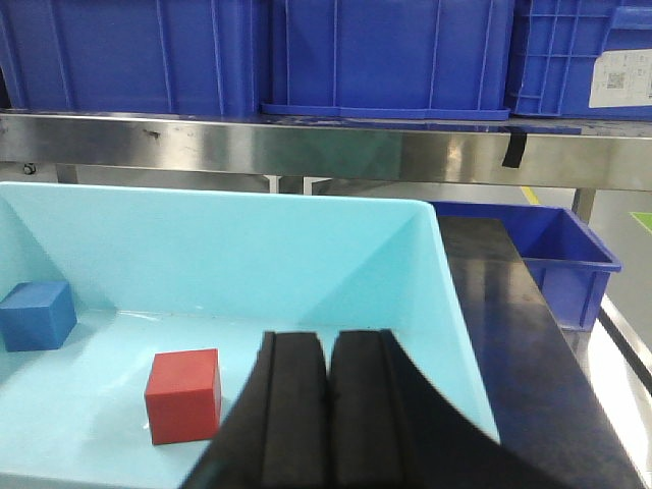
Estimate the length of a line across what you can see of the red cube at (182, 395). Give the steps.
Physical span ≈ 4.6 cm
Opposite edges: (179, 352), (186, 441)
Span in the image = sqrt((186 - 179)^2 + (441 - 352)^2) = 89 px
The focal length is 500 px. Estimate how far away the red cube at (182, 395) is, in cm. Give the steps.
Distance = focal length * physical span / span in the image = 500 * 4.6 / 89 = 25.8 cm
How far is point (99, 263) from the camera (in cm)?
37.4
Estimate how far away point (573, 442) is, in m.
0.279
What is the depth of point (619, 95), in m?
0.709
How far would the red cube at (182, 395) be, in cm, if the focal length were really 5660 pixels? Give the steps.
Distance = focal length * physical span / span in the image = 5660 * 4.6 / 89 = 292.5 cm
